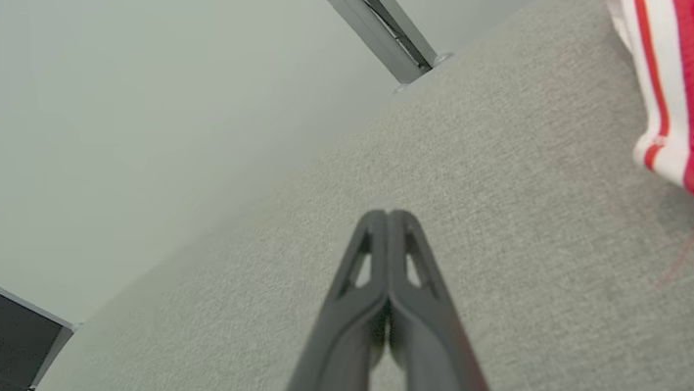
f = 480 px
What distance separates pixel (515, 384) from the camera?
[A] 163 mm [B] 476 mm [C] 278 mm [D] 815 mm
A
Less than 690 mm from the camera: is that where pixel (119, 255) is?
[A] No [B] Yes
A
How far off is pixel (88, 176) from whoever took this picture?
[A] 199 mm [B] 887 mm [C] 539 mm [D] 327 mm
B
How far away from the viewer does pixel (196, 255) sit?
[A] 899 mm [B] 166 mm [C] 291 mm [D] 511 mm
D
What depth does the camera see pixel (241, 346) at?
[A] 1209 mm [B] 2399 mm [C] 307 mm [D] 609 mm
C
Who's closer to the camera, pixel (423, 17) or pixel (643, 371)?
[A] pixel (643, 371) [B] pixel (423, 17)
A
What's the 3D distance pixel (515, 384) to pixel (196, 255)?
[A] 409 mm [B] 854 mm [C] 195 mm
A
